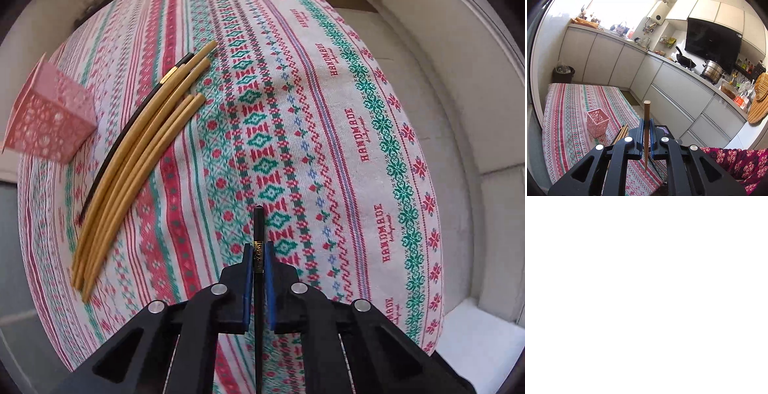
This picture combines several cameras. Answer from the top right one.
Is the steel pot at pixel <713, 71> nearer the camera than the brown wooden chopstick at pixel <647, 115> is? no
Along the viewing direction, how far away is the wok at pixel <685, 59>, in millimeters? Its depth is about 1070 millimeters.
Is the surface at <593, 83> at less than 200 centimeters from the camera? yes
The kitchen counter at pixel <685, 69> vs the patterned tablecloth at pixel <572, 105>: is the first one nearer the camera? no
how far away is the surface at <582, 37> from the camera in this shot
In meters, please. Depth: 0.673 meters.
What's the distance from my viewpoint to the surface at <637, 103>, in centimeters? I'd say 143.6 centimeters.
